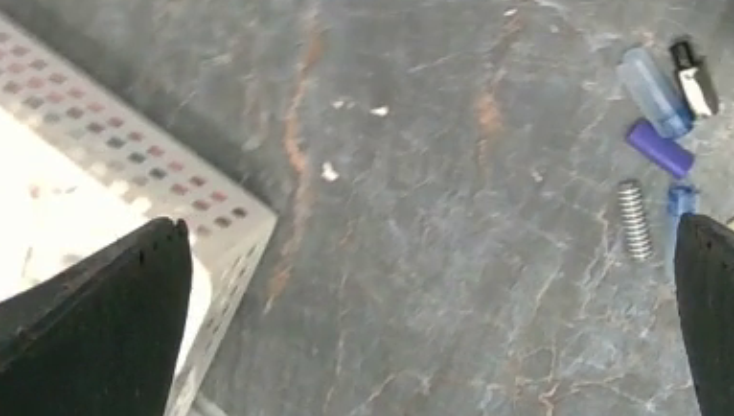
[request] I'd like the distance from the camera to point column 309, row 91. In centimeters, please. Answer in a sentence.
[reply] Its depth is about 43.6cm.
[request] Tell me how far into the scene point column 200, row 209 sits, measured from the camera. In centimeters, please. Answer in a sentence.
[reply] Point column 200, row 209 sits about 43.8cm away.
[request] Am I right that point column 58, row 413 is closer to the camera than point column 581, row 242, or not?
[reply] yes
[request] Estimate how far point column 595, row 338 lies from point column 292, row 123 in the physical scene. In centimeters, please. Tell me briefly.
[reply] About 19.2cm.
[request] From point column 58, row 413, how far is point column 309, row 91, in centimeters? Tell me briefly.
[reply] About 34.5cm, straight-line.
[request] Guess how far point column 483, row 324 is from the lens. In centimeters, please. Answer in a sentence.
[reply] It's roughly 43.6cm from the lens.
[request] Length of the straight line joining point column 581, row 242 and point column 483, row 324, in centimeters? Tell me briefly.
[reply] Around 7.2cm.
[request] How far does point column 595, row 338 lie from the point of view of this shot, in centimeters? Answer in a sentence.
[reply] It's about 41.0cm away.
